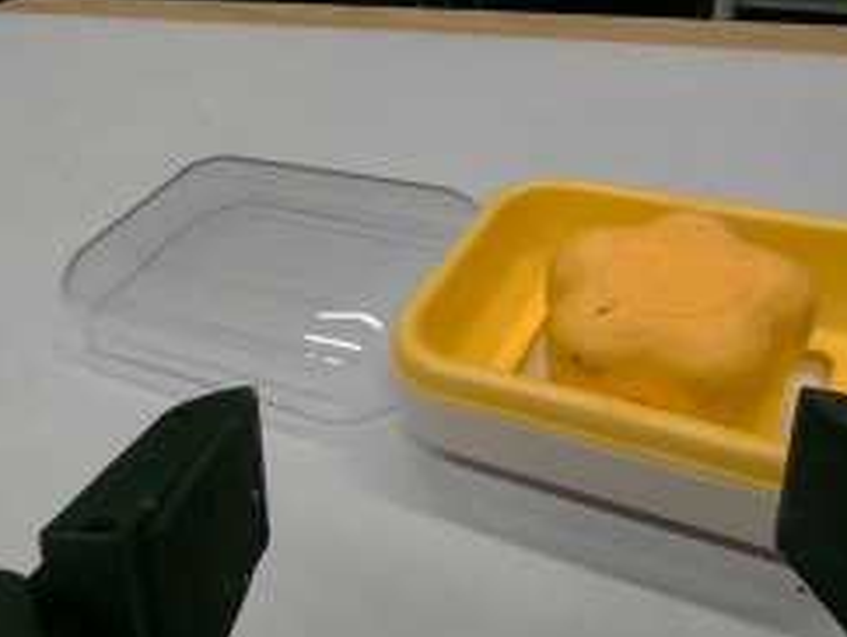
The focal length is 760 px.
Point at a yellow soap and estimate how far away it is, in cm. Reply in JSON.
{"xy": [677, 306], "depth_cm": 16.9}
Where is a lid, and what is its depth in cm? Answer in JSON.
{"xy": [239, 288], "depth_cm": 27.0}
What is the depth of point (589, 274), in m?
0.181
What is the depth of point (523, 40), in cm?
40.2
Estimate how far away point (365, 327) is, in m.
0.248
